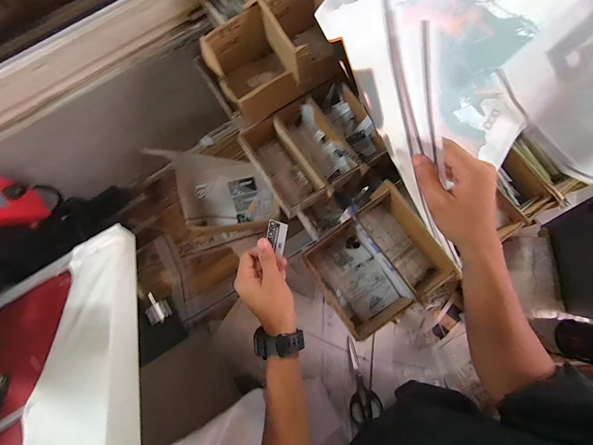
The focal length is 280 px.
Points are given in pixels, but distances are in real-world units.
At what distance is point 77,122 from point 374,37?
26.07 inches

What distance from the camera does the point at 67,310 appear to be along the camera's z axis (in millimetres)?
357

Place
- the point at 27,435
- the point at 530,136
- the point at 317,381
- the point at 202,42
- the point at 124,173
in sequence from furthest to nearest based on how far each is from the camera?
1. the point at 124,173
2. the point at 317,381
3. the point at 530,136
4. the point at 202,42
5. the point at 27,435

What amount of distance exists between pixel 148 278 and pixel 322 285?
49.2 centimetres

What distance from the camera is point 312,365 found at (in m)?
0.642

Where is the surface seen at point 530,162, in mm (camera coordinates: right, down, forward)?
(389, -100, 472)

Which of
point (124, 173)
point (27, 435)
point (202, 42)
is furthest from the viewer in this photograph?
point (124, 173)

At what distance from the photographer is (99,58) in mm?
458

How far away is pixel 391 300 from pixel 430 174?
0.229m

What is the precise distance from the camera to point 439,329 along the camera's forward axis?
0.615 meters

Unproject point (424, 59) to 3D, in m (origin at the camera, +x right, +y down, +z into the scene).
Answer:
(0.118, -0.150, 0.261)

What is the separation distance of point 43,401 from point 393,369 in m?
0.598

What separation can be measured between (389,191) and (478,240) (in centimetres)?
16.8

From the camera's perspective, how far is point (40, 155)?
0.570m

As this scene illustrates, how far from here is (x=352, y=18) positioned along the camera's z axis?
0.286 meters

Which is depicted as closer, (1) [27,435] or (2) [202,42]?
(1) [27,435]

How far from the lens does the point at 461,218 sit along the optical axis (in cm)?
29.3

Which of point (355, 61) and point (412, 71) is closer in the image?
point (412, 71)

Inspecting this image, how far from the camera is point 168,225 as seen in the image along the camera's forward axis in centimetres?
74.6

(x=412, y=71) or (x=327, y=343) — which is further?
(x=327, y=343)

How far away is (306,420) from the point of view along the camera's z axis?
34.4 cm

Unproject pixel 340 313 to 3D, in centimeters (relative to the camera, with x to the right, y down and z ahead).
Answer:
(6.3, 13.2, 41.1)

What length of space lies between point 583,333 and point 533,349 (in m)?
0.402
